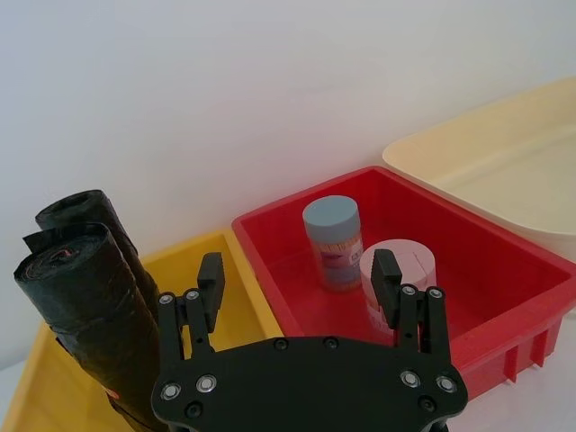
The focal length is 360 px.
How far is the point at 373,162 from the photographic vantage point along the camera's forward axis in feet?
1.50

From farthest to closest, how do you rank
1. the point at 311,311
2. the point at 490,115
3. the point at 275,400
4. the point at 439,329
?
the point at 490,115 > the point at 311,311 > the point at 439,329 > the point at 275,400

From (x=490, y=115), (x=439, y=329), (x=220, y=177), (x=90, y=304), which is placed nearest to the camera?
(x=439, y=329)

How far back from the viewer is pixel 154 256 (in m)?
0.35

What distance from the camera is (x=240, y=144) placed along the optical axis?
14.92 inches

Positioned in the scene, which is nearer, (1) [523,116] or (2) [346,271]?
(2) [346,271]

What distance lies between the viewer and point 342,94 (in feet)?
1.32

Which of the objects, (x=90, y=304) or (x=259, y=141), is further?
(x=259, y=141)

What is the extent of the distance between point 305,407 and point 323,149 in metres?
0.35

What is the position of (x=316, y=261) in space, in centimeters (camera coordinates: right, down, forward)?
(2.8, 4.3, 34.6)

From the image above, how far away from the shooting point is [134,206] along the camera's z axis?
0.35 meters

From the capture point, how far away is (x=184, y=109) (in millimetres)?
343

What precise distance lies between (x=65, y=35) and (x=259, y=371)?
0.32 metres

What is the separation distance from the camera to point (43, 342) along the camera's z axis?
0.28 metres

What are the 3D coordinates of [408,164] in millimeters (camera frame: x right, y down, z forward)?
(152, -67, 444)

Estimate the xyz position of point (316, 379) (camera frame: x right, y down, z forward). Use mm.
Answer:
(9, 49, 106)

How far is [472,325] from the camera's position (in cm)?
28.0

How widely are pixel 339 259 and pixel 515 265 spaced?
13.8 cm

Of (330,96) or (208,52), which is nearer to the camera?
(208,52)

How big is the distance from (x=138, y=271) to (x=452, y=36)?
1.453ft

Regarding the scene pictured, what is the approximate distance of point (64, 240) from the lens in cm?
20.1

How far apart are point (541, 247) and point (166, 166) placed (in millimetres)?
322

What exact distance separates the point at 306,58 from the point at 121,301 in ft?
0.99
